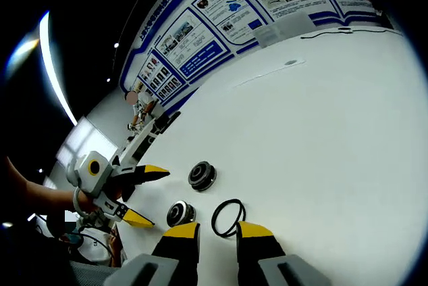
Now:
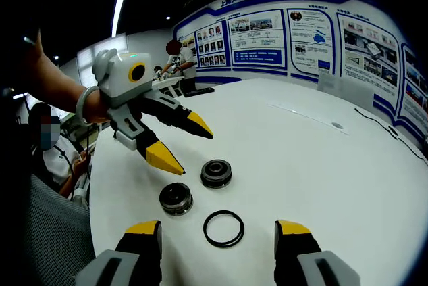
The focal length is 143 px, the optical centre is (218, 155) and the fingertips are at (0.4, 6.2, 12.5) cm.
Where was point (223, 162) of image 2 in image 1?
[200, 164]
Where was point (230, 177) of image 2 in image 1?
[213, 171]
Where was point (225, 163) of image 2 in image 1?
[203, 163]
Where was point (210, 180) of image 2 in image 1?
[197, 184]
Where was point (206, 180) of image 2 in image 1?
[195, 186]
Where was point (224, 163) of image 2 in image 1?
[202, 163]
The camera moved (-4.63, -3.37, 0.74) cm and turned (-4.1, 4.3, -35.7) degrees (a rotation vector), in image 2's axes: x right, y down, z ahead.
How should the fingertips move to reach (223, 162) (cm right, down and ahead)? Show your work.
Same point in image 1: (200, 164)
Lens distortion: small
Without the rotation = (200, 164) rotated by (4.1, -4.3, 35.7) degrees = (191, 139)
Parallax in x = 191 - 223 = -32 px
Pixels from centre = 191 - 218 = -27 px
Depth = (focal length · move right - pixels from centre · move ahead) / parallax = (143 · (-4.63) - (-27) · 0.74) / (-32) = (-662.09 - (-19.98)) / (-32) = -642.11 / (-32) = 20.1 cm
Right of the camera = (x - centre x) · depth / focal length = (223 - 218) · 20.1 / 143 = 0.7 cm
Down from the camera = (y - centre y) · depth / focal length = (162 - 155) · 20.1 / 143 = 1.0 cm
Offset = (right, down, depth) - fingertips = (0.7, 1.0, 20.1) - (0.4, 6.2, 12.5) = (0.3, -5.2, 7.6) cm
Is that point where the fingertips would close? no
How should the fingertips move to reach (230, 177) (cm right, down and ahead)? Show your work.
Same point in image 1: (213, 171)
Lens distortion: small
Without the rotation = (213, 171) rotated by (4.1, -4.3, 35.7) degrees = (198, 152)
Parallax in x = 198 - 230 = -32 px
Pixels from centre = 198 - 218 = -20 px
Depth = (focal length · move right - pixels from centre · move ahead) / parallax = (143 · (-4.63) - (-20) · 0.74) / (-32) = (-662.09 - (-14.8)) / (-32) = -647.29 / (-32) = 20.2 cm
Right of the camera = (x - centre x) · depth / focal length = (230 - 218) · 20.2 / 143 = 1.7 cm
Down from the camera = (y - centre y) · depth / focal length = (177 - 155) · 20.2 / 143 = 3.1 cm
Offset = (right, down, depth) - fingertips = (1.7, 3.1, 20.2) - (0.4, 6.2, 12.5) = (1.3, -3.1, 7.7) cm
Is that point where the fingertips would close? no
